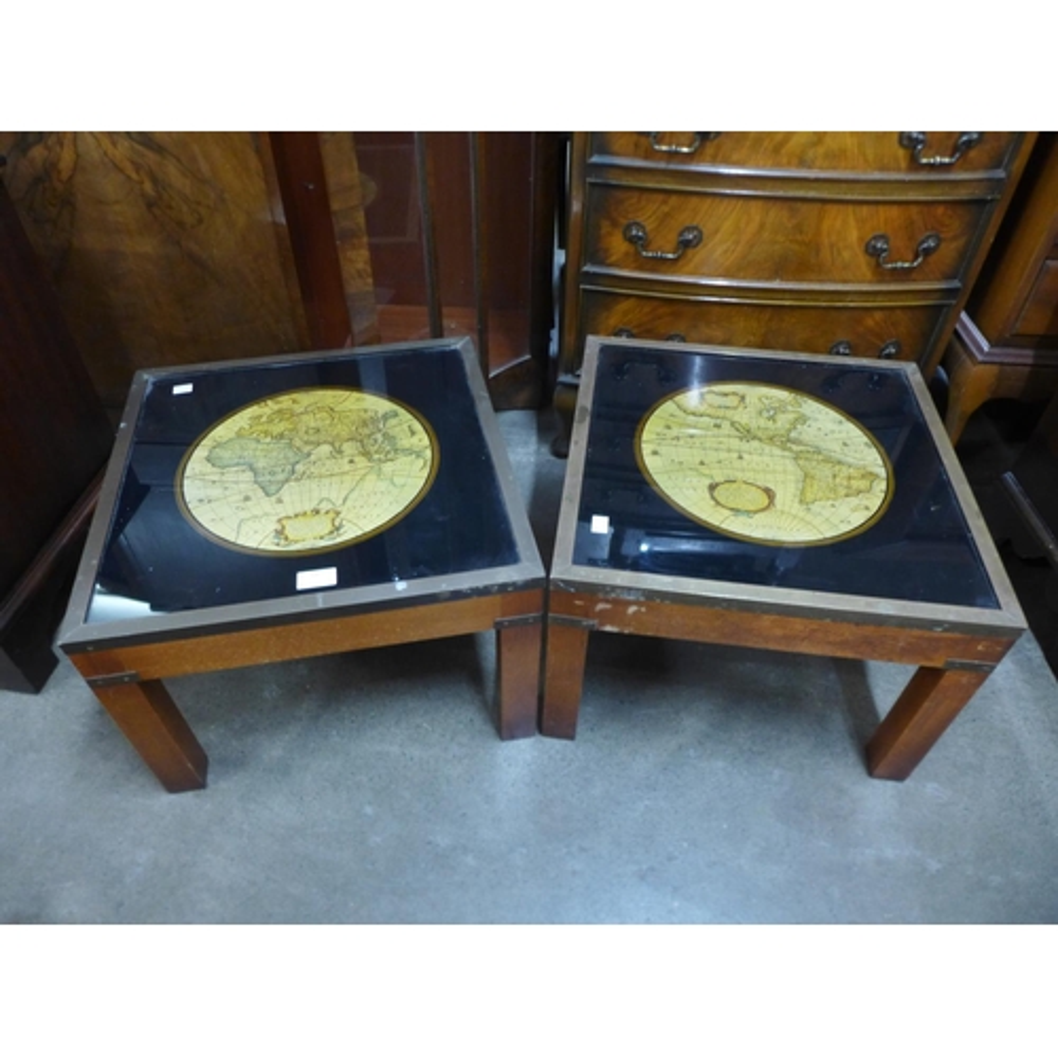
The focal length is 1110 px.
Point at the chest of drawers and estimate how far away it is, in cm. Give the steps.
Pixel: (779, 242)
Opposite edges: (568, 259), (999, 216)
Apparent size = sqrt((999 - 568)^2 + (259 - 216)^2) = 433 px
Physical size ≈ 57.8 cm
Depth = focal length * physical size / apparent size = 1110 * 57.8 / 433 = 148.2 cm
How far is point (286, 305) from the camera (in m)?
1.764
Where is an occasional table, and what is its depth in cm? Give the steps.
Pixel: (299, 530)
Opposite edges: (70, 597), (511, 470)
Apparent size = sqrt((511 - 70)^2 + (597 - 470)^2) = 459 px
Physical size ≈ 51.8 cm
Depth = focal length * physical size / apparent size = 1110 * 51.8 / 459 = 125.3 cm
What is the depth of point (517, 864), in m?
1.290
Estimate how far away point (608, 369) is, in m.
1.450
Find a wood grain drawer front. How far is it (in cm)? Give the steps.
Pixel: (813, 153)
Opposite edges: (593, 149), (1008, 153)
Apparent size = sqrt((1008 - 593)^2 + (153 - 149)^2) = 415 px
Physical size ≈ 52.0 cm
Depth = focal length * physical size / apparent size = 1110 * 52.0 / 415 = 139.1 cm
